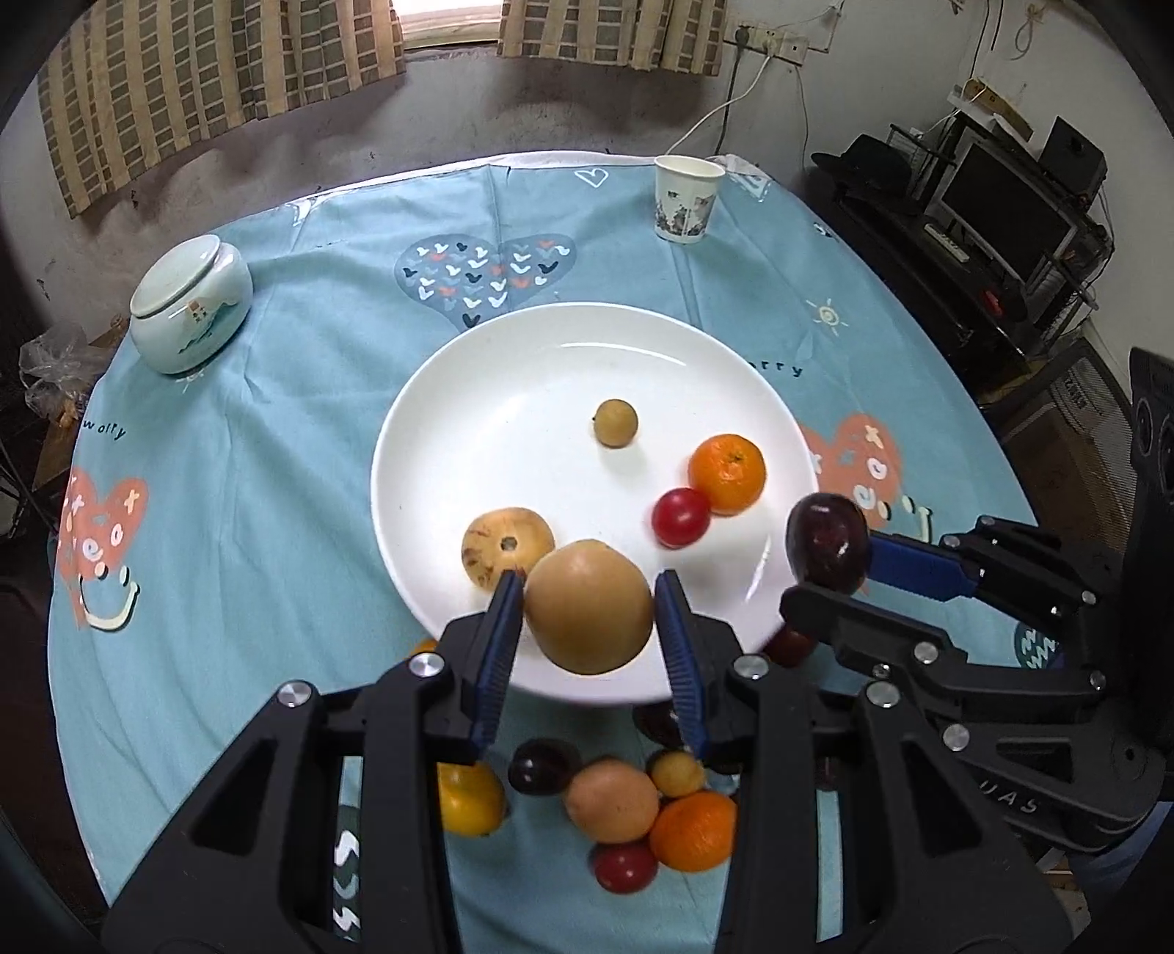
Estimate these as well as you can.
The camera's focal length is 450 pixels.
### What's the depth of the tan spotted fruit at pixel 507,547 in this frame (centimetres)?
20.6cm.

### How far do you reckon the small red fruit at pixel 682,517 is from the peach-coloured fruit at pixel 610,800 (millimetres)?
146mm.

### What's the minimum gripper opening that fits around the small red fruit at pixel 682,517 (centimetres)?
3.3cm.

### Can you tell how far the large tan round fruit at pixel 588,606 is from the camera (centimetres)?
11.1cm.

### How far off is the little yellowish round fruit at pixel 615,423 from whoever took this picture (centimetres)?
26.5cm.

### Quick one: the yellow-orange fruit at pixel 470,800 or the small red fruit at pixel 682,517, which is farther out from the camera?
The small red fruit.

